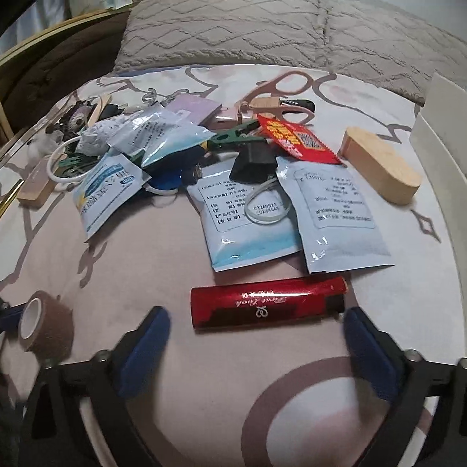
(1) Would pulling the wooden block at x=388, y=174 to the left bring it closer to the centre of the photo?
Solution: Yes.
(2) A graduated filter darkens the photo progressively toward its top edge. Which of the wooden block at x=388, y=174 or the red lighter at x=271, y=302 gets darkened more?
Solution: The wooden block.
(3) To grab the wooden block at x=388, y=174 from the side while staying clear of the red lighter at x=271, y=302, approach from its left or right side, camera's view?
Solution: Right.
